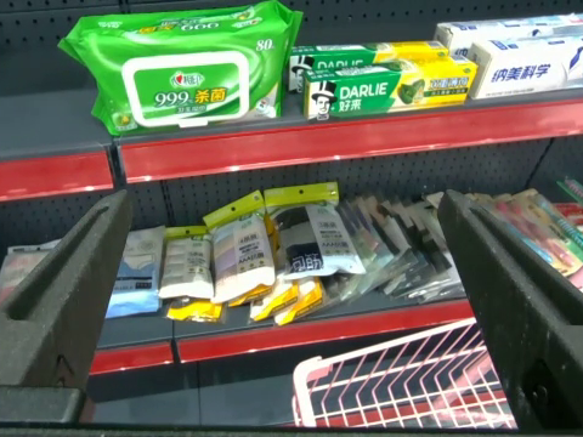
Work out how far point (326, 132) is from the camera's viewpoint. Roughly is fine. Approximately 44 cm.
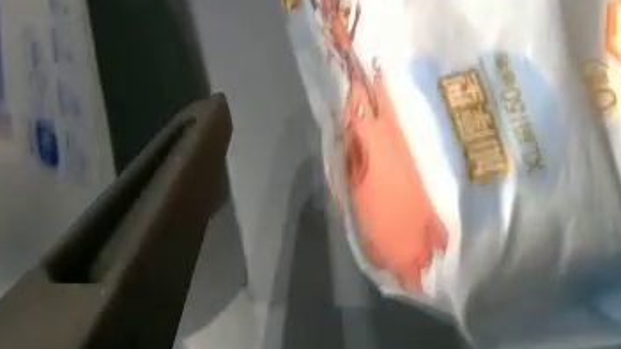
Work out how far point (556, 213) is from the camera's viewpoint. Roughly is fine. Approximately 8 cm.
